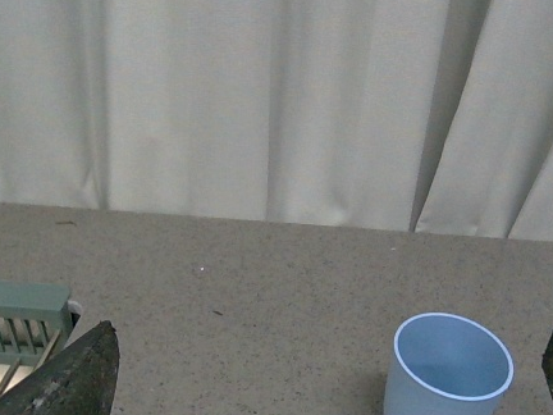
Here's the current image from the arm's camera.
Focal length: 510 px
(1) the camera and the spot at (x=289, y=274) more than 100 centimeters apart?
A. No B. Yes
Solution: A.
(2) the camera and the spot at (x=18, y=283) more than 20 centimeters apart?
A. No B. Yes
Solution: B.
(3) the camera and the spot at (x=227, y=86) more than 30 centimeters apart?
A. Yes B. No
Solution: A.
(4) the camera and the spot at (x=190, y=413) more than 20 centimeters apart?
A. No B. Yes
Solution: B.
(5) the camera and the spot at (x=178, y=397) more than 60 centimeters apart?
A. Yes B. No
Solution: B.
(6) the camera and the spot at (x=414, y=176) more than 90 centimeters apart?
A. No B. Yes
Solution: A.
